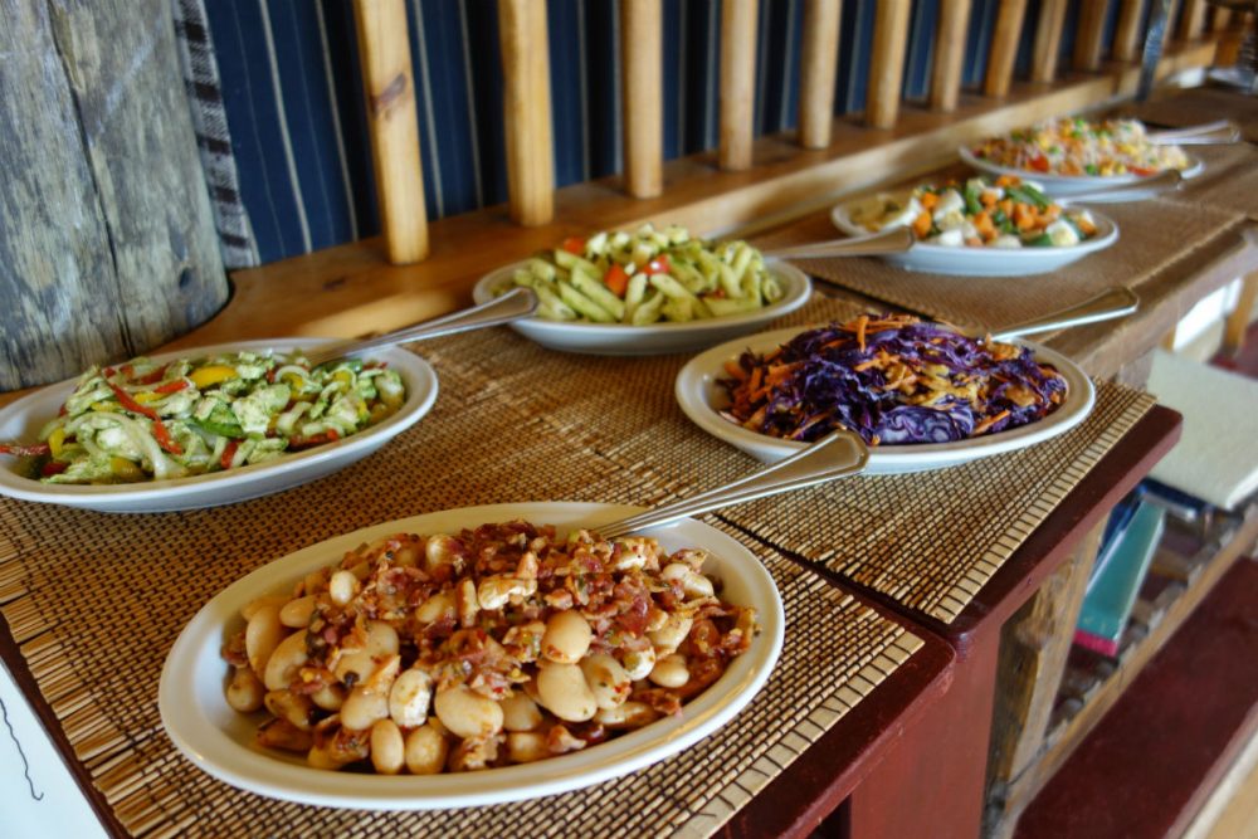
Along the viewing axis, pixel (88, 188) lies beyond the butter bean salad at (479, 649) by 318 millimeters.
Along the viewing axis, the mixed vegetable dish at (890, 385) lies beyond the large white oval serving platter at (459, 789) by 285 millimeters.
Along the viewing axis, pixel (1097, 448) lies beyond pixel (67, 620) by 152 millimeters.
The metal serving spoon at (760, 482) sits 799 millimeters from the camera.
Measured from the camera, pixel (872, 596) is 778 millimeters away.
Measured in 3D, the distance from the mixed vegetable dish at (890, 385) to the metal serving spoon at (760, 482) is 144 millimeters.
